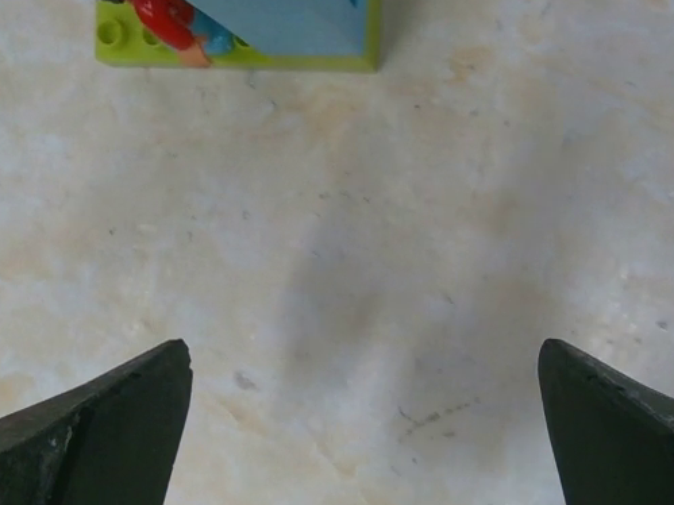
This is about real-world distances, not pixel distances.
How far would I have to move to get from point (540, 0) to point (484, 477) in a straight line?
15.8 cm.
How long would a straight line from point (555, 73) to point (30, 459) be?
17.2 cm.
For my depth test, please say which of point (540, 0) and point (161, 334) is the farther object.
Point (161, 334).
